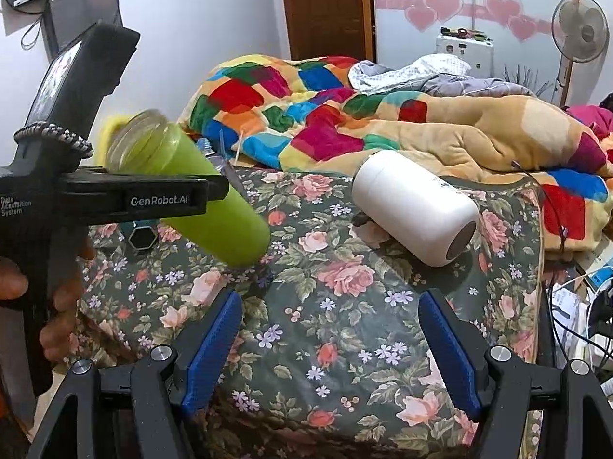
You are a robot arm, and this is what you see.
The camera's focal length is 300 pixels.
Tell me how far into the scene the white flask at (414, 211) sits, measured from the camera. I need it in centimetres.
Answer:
About 28 cm.
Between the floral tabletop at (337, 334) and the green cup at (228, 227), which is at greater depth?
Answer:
The floral tabletop.
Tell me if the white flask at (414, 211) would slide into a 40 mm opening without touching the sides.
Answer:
No
